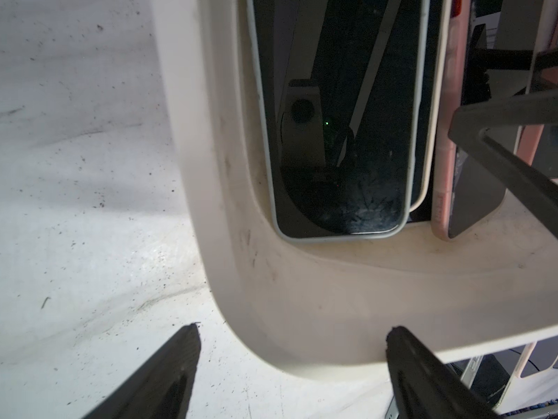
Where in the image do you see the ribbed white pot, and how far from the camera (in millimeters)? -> no ribbed white pot in view
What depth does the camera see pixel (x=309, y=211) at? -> 128mm
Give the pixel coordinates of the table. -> (x=57, y=181)
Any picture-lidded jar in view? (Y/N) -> N
